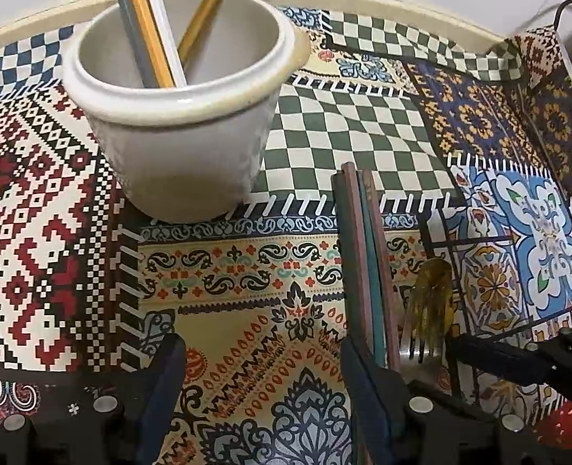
The surface at (419, 160) is how far from the camera in inches? Answer in JSON.
=> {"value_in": 9}
Can you tell me whether the white cup @ (176, 109) or the surface at (25, 91) is closer to the camera? Answer in JSON.
=> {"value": "white cup @ (176, 109)"}
How much farther off is the surface at (51, 53) than the surface at (164, 315) in inches? Answer in JSON.
=> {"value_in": 2}
How far away does the surface at (530, 178) sit from the point where this was shot in inches? Answer in JSON.
=> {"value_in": 10}
